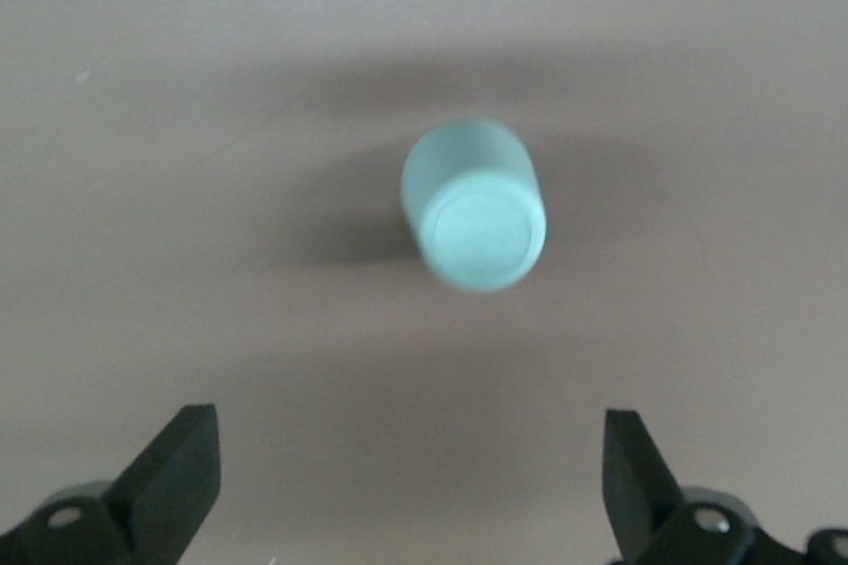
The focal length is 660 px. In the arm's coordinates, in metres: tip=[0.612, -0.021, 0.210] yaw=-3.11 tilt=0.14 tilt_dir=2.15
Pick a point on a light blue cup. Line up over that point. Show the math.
Light blue cup: at (469, 191)
Going straight down, the gripper lands at: (410, 214)
Gap right in the picture ≈ 0.026 m
Gap up in the picture ≈ 0.027 m
Picture right, in the arm's axes = (cos(yaw), sin(yaw)) = (cos(-3.11), sin(-3.11)) = (-1.000, -0.032)
Picture up, in the arm's axes = (-sin(yaw), cos(yaw)) = (0.032, -1.000)
Move = gap right · picture right + gap up · picture up = 0.026 · (-1.000, -0.032) + 0.027 · (0.032, -1.000) = (-0.025, -0.028) m
Target = tip + move = (0.612, -0.021) + (-0.025, -0.028) = (0.587, -0.049) m
Distance to move = √((-0.025)² + (-0.028)²) = 0.038 m
Already lined up (within 0.02 m)? 0.038 ≥ 0.02, so no
